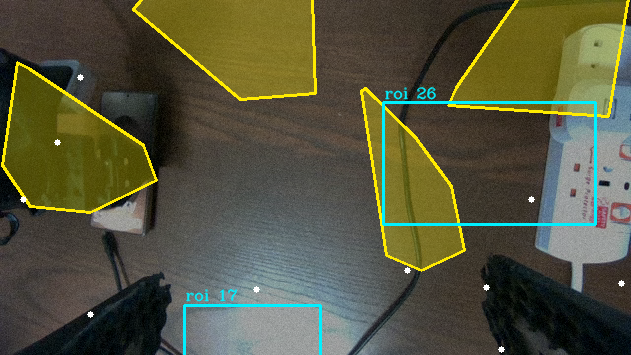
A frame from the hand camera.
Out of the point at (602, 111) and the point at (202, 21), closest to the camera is the point at (602, 111).
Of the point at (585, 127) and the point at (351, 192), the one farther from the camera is the point at (351, 192).
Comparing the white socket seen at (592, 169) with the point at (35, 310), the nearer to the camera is the white socket seen at (592, 169).
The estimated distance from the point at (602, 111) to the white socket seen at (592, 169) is 5.6 centimeters.
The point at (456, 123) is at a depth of 31.5 centimeters.
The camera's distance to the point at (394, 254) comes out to 32.6 centimeters.
